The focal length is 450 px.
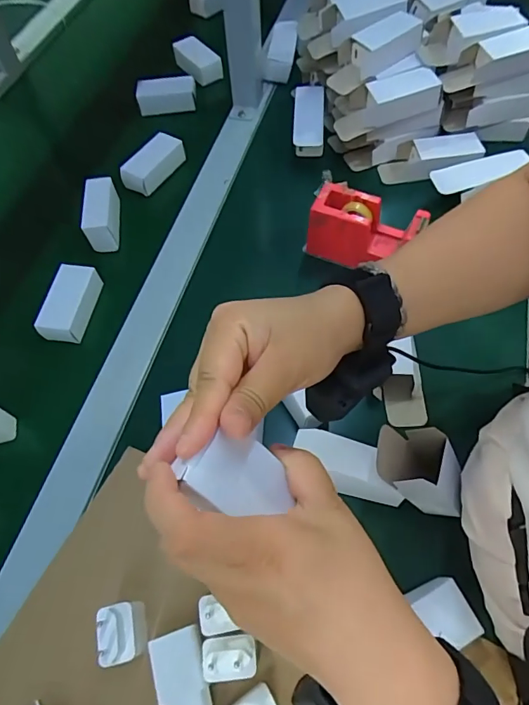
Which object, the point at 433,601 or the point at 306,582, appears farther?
the point at 433,601

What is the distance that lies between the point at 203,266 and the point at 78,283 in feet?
0.76

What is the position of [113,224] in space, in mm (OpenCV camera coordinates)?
(-194, -164, 580)

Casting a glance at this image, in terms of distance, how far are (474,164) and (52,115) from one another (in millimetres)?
725

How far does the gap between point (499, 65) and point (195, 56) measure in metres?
0.47

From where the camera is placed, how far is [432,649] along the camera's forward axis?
0.19m

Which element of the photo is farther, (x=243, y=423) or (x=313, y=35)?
(x=313, y=35)

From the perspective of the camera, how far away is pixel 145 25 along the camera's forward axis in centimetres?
90.0

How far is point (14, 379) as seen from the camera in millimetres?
780

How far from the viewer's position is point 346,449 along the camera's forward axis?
41.4 cm

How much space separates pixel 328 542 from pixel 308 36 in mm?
706

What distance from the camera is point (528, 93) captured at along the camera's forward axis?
59.3 cm

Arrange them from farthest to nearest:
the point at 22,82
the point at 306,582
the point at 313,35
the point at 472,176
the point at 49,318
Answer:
the point at 22,82, the point at 313,35, the point at 472,176, the point at 49,318, the point at 306,582

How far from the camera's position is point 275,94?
0.73 meters

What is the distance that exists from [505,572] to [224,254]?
0.56m

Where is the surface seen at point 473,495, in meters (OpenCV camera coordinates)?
(0.162, 0.111, 0.350)

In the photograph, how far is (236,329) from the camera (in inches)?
8.87

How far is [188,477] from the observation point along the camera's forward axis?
0.645 ft

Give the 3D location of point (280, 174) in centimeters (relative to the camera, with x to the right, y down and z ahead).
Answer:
(3.0, -33.4, 84.1)

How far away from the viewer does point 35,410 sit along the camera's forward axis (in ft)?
2.56

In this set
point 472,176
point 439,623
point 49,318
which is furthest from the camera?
point 472,176

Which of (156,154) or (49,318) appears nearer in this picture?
(49,318)

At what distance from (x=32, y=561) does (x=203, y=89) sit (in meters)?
0.75
